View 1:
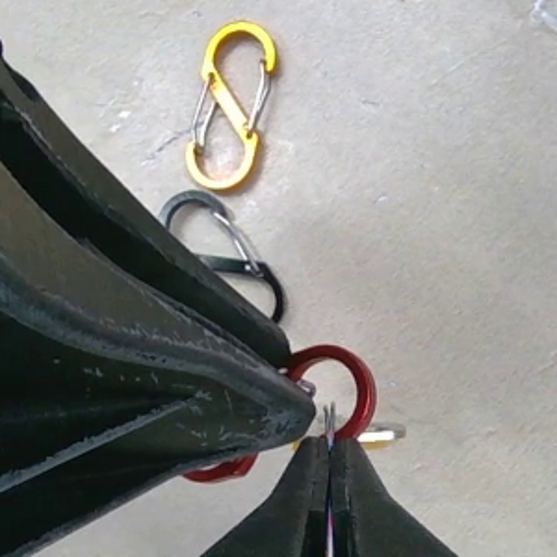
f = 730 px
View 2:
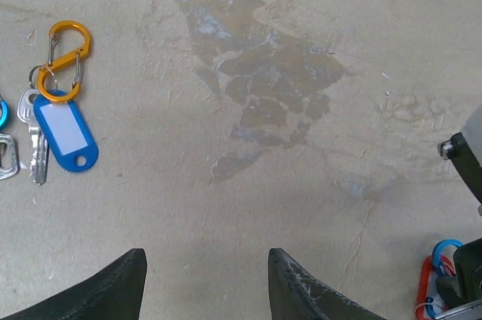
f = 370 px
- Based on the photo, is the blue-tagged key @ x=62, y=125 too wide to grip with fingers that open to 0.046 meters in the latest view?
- No.
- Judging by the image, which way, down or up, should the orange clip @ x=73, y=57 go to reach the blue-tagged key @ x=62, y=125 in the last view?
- Down.
